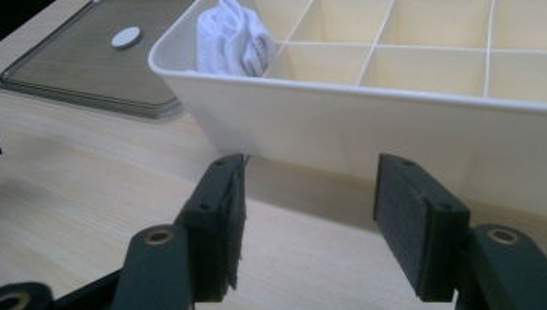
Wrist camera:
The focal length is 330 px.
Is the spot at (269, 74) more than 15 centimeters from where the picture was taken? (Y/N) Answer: Y
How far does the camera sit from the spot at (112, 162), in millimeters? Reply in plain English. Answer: The spot at (112, 162) has a depth from the camera of 268 millimeters.
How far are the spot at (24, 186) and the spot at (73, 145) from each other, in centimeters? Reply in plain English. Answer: From the spot at (24, 186) to the spot at (73, 145) it is 5.0 centimeters.
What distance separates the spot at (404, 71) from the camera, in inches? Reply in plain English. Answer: The spot at (404, 71) has a depth from the camera of 7.6 inches.
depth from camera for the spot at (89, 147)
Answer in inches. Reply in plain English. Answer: Seen from the camera, the spot at (89, 147) lies at a depth of 11.3 inches.
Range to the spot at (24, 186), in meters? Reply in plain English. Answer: The spot at (24, 186) is at a depth of 0.281 meters.
